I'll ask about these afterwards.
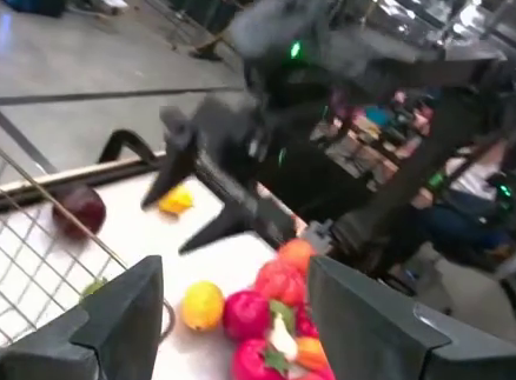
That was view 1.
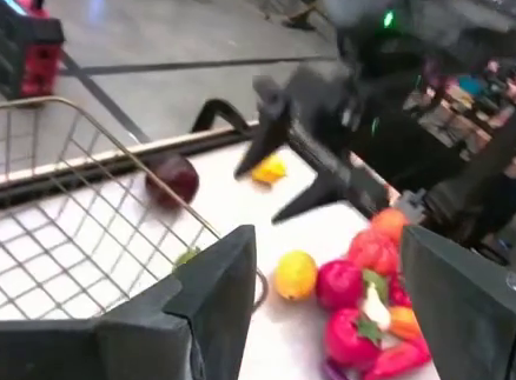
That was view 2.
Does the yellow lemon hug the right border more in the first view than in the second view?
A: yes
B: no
B: no
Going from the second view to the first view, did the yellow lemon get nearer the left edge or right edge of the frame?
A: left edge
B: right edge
A: left edge
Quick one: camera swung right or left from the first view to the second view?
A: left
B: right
A: left
